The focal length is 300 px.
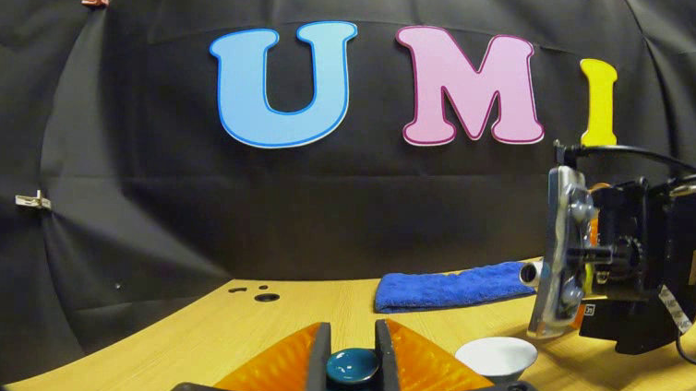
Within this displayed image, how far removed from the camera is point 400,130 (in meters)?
0.628

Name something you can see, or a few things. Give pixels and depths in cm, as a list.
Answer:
- folded blue cloth (453, 287): 54.1 cm
- wooden table (150, 366): 24.9 cm

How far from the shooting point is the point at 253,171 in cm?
62.7

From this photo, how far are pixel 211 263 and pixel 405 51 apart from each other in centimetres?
74.3

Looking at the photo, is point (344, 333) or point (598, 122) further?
point (598, 122)

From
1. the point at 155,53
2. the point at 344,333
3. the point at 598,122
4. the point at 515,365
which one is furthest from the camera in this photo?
the point at 598,122

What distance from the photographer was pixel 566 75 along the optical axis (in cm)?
60.7

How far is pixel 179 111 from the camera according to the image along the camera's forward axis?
22.60 inches

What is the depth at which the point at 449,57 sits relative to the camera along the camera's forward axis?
599 mm

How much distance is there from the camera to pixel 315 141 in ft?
2.025

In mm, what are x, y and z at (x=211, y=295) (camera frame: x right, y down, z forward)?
(-311, 259, 596)

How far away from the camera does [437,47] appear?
23.43 inches

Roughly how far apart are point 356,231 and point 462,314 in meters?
0.320

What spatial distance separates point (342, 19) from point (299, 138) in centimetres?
33.7

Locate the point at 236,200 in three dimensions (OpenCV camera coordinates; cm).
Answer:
(-25.1, 1.4, 64.2)

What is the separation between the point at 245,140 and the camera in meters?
0.597

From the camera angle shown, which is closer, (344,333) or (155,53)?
(344,333)

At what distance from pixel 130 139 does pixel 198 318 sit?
0.486 metres
